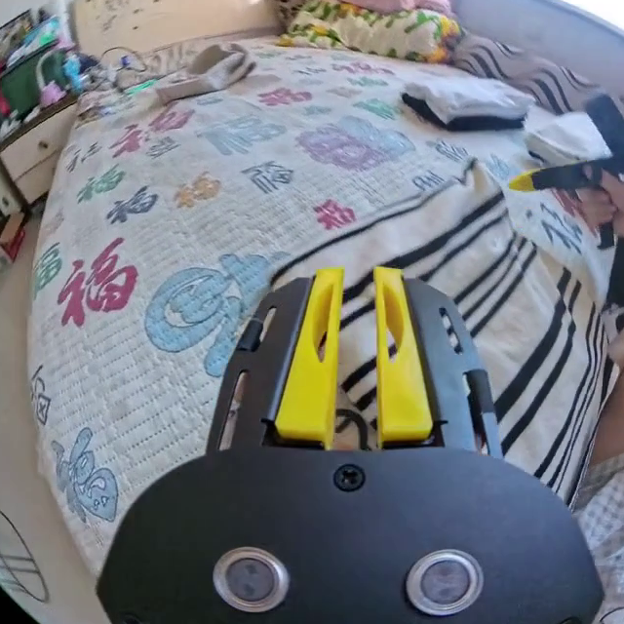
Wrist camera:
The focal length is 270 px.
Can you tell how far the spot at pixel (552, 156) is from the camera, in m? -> Roughly 0.358 m from the viewpoint.
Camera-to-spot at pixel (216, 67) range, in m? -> Maybe 0.567 m.
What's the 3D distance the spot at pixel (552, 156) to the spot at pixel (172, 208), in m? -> Best guess: 0.726 m.
